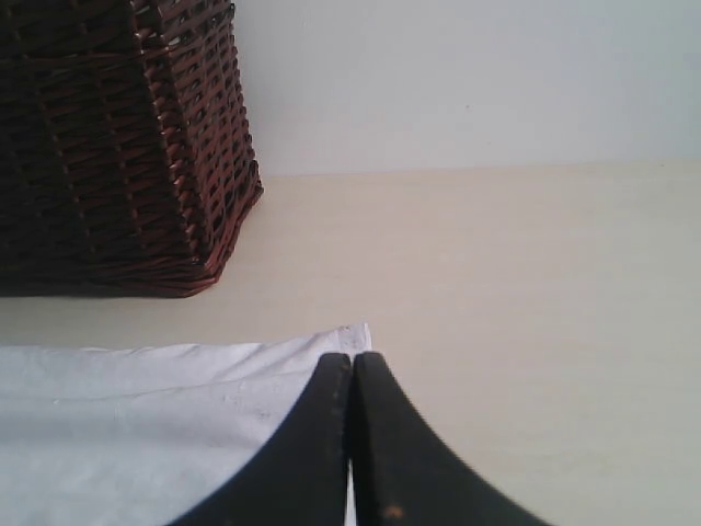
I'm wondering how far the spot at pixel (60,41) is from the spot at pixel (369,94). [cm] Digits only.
32.9
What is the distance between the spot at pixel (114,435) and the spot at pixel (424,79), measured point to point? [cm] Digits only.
46.3
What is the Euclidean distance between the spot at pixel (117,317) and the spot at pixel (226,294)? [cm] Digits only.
8.8
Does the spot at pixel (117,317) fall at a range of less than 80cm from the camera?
yes
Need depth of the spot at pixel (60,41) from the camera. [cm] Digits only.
37.6
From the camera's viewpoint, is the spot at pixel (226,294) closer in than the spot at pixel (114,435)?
no
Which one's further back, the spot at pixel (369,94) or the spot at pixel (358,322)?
spot at pixel (369,94)
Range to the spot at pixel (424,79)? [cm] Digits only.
60.5
